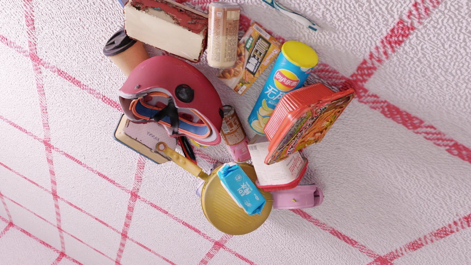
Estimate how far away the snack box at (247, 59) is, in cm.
70.0
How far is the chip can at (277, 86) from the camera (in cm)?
69.3
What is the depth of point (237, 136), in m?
0.808
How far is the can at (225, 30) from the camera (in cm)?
64.6
